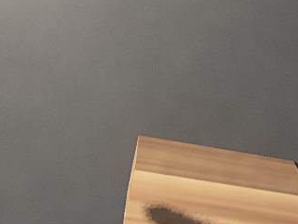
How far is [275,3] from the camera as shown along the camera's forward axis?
0.137 m

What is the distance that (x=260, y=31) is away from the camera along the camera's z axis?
0.142 metres

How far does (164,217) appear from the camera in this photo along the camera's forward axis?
0.152 m

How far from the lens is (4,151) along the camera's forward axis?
170 mm

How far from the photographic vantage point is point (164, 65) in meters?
0.150

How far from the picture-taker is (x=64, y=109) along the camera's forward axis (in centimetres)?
16.0

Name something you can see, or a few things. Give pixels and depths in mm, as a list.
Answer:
- block (216, 196): 147 mm

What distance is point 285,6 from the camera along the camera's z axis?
137mm

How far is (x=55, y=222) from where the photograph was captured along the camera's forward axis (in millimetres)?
188
